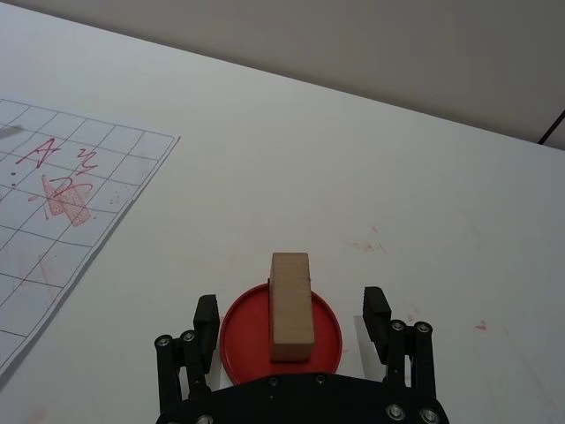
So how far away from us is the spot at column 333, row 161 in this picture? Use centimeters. 28.9
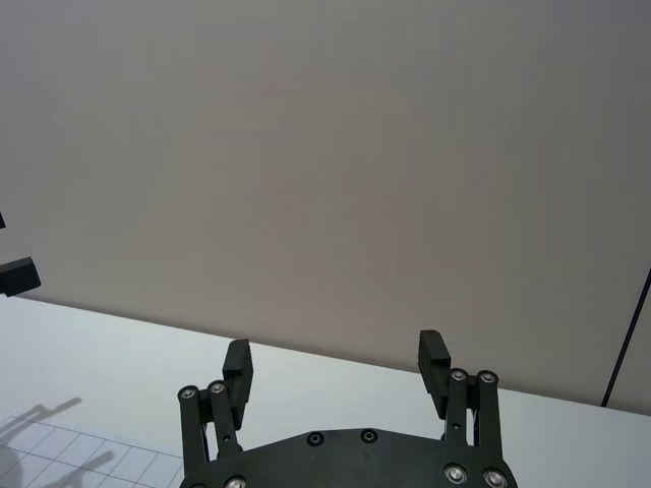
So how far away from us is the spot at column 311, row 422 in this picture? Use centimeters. 37.0
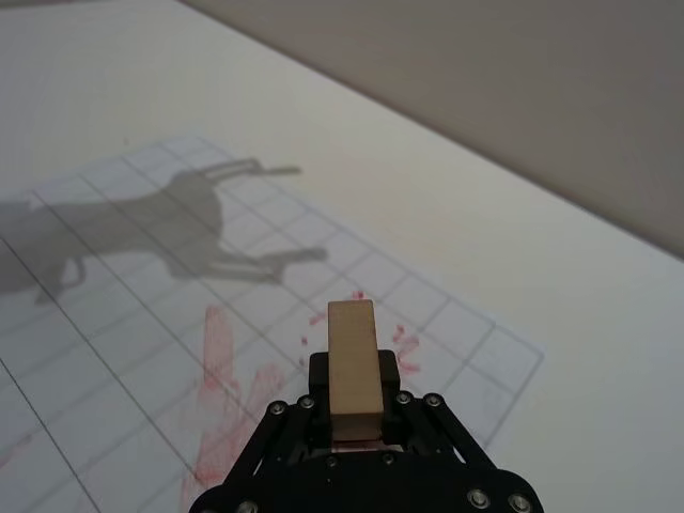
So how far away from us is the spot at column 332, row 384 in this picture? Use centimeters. 15.0
